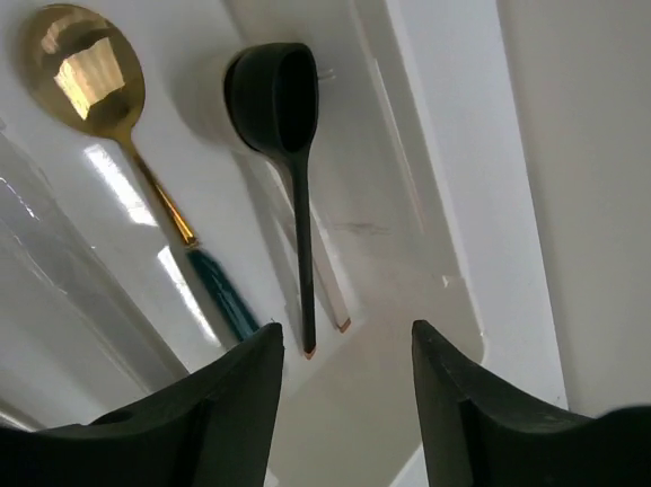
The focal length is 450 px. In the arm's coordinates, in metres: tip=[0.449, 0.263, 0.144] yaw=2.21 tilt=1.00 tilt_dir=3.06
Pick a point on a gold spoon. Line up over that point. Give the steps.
Gold spoon: at (81, 67)
Spot straight below the gripper: (200, 285)
Offset right in the image ≈ -0.044 m
Offset up in the image ≈ 0.095 m
Image right, in the arm's axes = (cos(yaw), sin(yaw)) = (cos(2.21), sin(2.21)) = (-0.597, 0.803)
Image up, in the arm's axes = (-sin(yaw), cos(yaw)) = (-0.803, -0.597)
Move = offset right × image right + offset up × image up = -0.044 × (-0.597, 0.803) + 0.095 × (-0.803, -0.597) = (-0.050, -0.092) m
Goal = tip + move = (0.449, 0.263) + (-0.050, -0.092) = (0.399, 0.171) m
Distance to move = √((-0.050)² + (-0.092)²) = 0.105 m
Lined up before the move (within 0.02 m)? 0.105 ≥ 0.02, so no
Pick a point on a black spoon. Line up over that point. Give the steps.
Black spoon: at (272, 81)
Spot straight below the gripper: (200, 285)
Offset right in the image ≈ 0.008 m
Offset up in the image ≈ 0.088 m
Image right, in the arm's axes = (cos(yaw), sin(yaw)) = (cos(2.21), sin(2.21)) = (-0.597, 0.803)
Image up, in the arm's axes = (-sin(yaw), cos(yaw)) = (-0.803, -0.597)
Move = offset right × image right + offset up × image up = 0.008 × (-0.597, 0.803) + 0.088 × (-0.803, -0.597) = (-0.075, -0.046) m
Goal = tip + move = (0.449, 0.263) + (-0.075, -0.046) = (0.374, 0.217) m
Distance to move = √((-0.075)² + (-0.046)²) = 0.088 m
Lined up before the move (within 0.02 m)? 0.088 ≥ 0.02, so no
